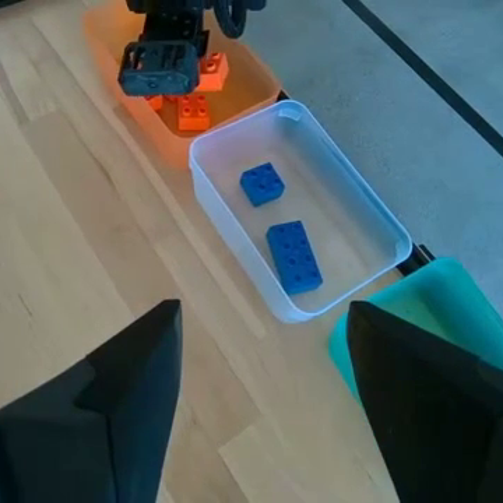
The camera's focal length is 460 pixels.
How far forward must the end effector still travel before its fingertips come level with the green tub at (468, 329)? Something like 10.2 in.
Say whether the arm needs to shift left or right to align with the green tub at (468, 329). Right!
Should the arm shift up or down, in the image from its camera, to be aimed at the green tub at (468, 329)? Direction: down.
